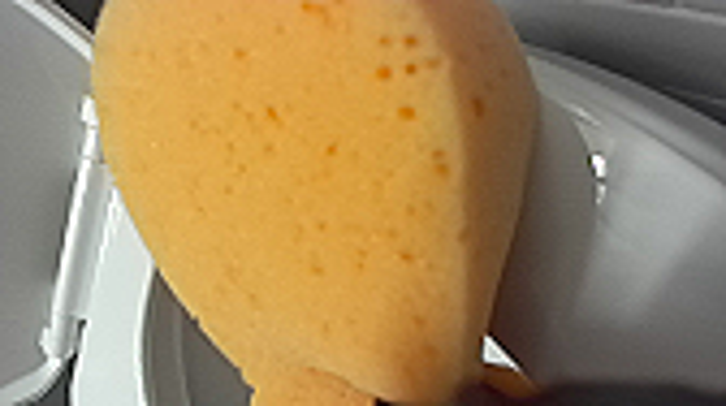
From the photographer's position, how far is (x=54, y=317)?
0.293m

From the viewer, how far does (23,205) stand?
0.271m

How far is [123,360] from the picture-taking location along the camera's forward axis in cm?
27.5

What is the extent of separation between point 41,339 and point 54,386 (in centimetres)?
4.2

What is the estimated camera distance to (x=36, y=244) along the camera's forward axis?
281 mm

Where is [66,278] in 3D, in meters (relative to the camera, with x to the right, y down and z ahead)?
(-0.217, 0.055, 0.284)

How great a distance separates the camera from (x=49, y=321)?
302 millimetres

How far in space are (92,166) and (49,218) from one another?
54mm

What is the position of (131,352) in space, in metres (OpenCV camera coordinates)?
(-0.160, 0.105, 0.271)

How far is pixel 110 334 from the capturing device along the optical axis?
0.284 m

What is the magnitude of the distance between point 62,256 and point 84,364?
90 millimetres

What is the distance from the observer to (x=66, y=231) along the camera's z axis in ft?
0.941

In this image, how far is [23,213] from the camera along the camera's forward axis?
10.70 inches

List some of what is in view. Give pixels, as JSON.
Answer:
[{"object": "sponge", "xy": [313, 196]}]

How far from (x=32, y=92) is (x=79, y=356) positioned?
0.671ft
